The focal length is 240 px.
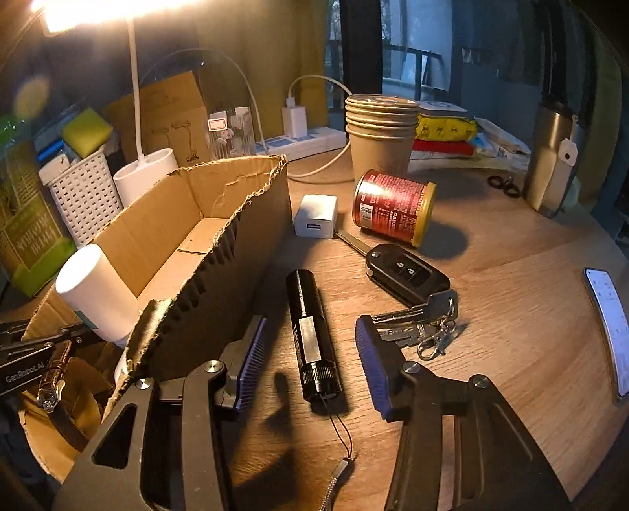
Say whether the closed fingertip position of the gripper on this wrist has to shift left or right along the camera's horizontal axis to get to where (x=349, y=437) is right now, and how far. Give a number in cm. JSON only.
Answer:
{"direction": "right", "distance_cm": 2.0}

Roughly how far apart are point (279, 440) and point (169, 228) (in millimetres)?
209

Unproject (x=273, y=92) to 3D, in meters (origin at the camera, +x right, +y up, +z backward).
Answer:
(-0.063, 0.277, -0.338)

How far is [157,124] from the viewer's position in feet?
0.812

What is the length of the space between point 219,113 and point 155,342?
30.0cm

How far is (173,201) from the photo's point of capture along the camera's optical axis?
0.215 m

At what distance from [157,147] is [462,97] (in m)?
2.399

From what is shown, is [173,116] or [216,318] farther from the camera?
[173,116]

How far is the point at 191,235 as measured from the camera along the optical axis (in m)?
0.231

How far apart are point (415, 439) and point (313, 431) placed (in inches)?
3.34

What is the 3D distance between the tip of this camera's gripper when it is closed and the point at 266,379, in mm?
46

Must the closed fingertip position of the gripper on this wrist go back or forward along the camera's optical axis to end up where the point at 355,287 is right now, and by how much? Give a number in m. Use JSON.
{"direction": "forward", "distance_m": 0.049}

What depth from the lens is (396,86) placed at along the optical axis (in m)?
1.908

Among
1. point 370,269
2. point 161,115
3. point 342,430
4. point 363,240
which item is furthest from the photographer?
point 161,115

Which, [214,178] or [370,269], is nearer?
[370,269]

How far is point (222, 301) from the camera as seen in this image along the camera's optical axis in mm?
124

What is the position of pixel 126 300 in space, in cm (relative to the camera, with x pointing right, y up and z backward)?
(-12.0, -2.9, -12.3)

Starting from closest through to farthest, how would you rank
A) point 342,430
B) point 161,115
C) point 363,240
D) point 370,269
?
point 342,430 < point 370,269 < point 363,240 < point 161,115

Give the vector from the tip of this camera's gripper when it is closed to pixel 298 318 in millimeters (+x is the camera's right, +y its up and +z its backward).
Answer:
(-8, -1, -13)

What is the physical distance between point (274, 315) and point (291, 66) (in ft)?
1.283

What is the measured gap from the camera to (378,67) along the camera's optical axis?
0.395 metres

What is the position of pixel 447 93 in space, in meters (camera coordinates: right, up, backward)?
(1.206, 1.438, -1.516)

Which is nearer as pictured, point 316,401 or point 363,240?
point 316,401

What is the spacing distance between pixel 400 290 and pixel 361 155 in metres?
0.138

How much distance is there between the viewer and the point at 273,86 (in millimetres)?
330

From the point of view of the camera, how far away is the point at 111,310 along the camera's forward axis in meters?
0.108

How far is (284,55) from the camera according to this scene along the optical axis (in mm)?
295
